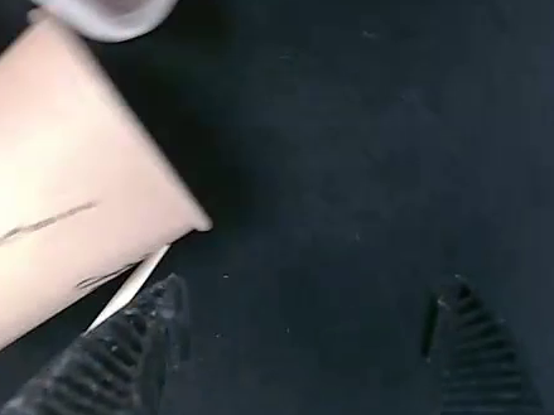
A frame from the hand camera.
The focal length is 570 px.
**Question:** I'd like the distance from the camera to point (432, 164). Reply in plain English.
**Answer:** Relative to the camera, point (432, 164) sits at a depth of 0.240 m.

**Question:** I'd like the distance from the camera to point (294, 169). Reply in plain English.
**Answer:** Relative to the camera, point (294, 169) sits at a depth of 0.222 m.

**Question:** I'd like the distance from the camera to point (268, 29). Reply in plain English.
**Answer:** Relative to the camera, point (268, 29) sits at a depth of 0.216 m.

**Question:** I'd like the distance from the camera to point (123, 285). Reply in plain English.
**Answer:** Relative to the camera, point (123, 285) sits at a depth of 0.203 m.

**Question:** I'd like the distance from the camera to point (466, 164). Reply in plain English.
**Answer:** Relative to the camera, point (466, 164) sits at a depth of 0.245 m.

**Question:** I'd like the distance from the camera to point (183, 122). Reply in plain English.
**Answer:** Relative to the camera, point (183, 122) sits at a depth of 0.208 m.

